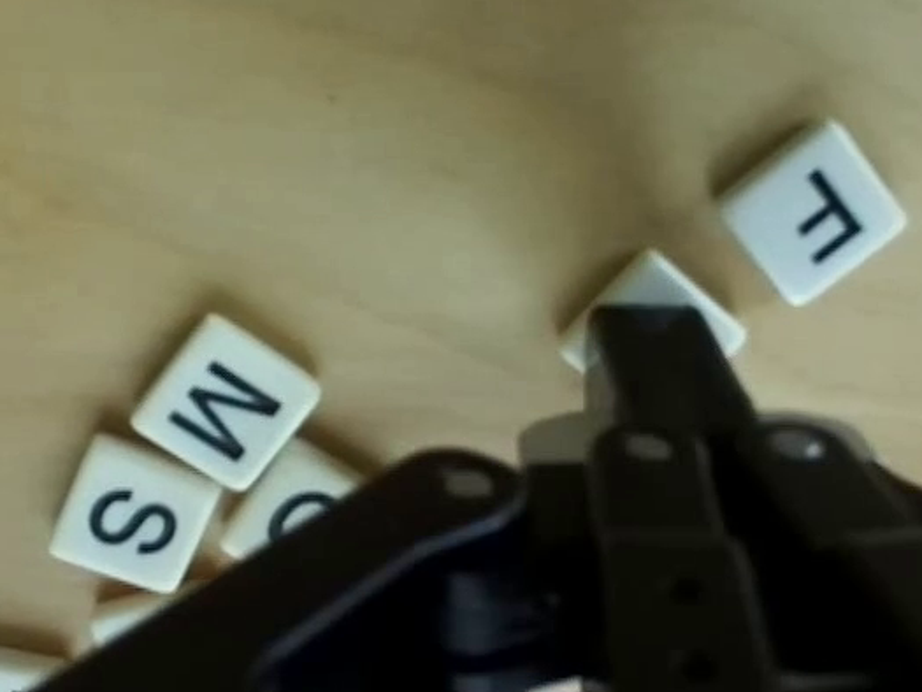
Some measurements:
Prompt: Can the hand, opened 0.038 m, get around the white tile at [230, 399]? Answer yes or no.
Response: Yes.

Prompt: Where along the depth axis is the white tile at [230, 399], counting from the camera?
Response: ~0.166 m.

